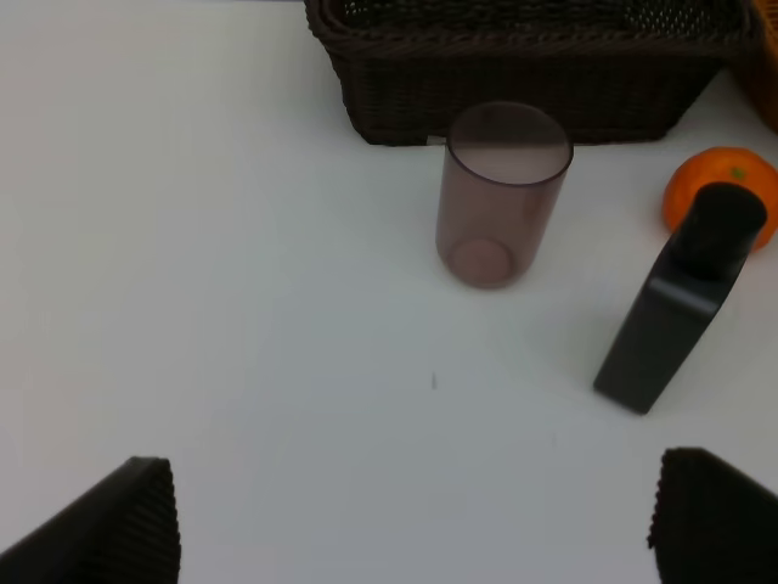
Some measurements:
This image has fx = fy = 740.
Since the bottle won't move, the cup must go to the right in the image to meet it.
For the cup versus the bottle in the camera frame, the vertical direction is up.
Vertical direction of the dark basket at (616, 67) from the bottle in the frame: up
